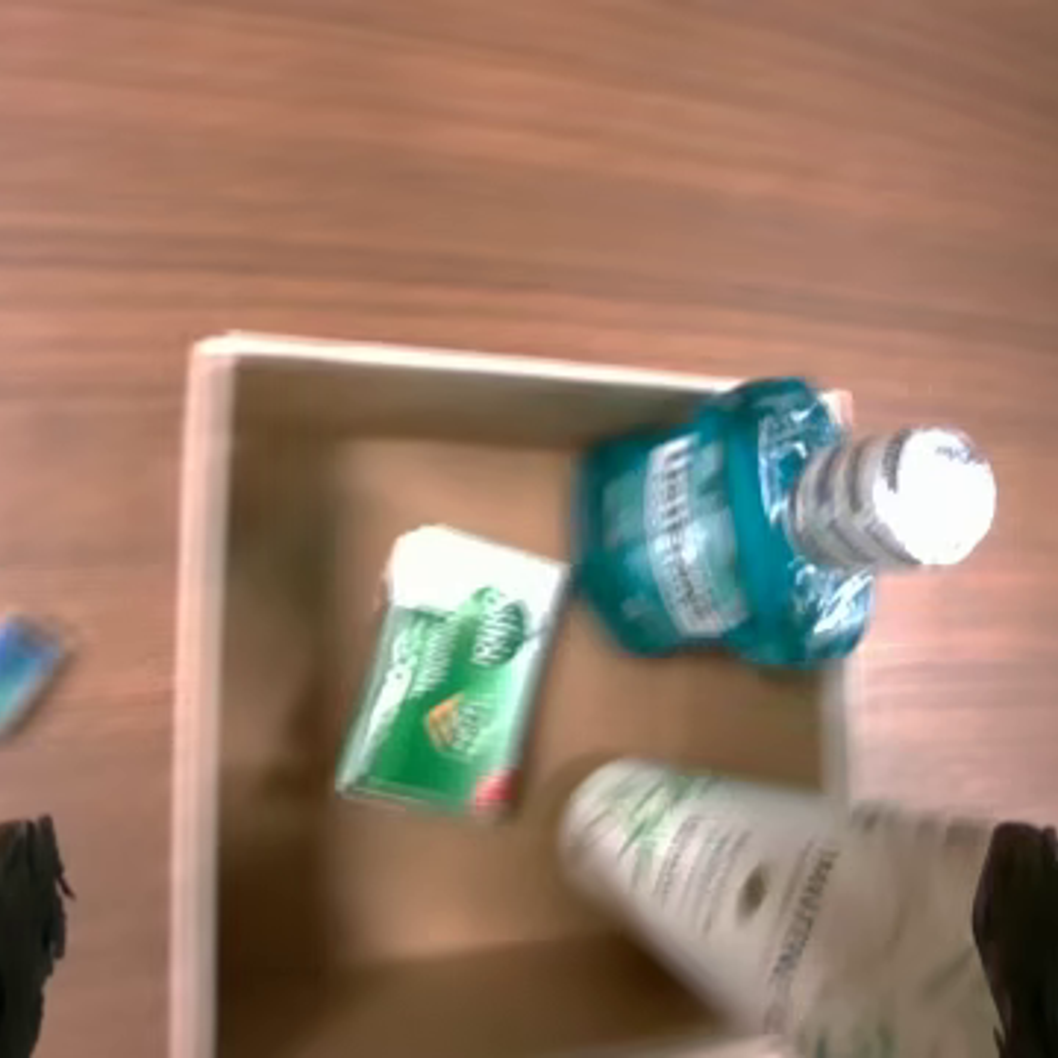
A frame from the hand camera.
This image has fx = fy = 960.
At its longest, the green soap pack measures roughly 0.088 metres.
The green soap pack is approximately 0.056 metres in width.
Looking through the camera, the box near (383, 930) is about 0.327 metres away.
